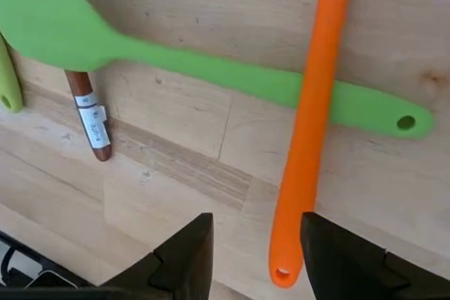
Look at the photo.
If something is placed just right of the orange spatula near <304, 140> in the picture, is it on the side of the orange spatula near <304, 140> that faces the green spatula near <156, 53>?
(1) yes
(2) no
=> (2) no
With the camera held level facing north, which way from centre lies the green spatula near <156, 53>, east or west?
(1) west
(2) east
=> (1) west
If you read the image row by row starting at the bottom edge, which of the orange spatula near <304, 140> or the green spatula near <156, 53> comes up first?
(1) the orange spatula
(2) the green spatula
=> (1) the orange spatula
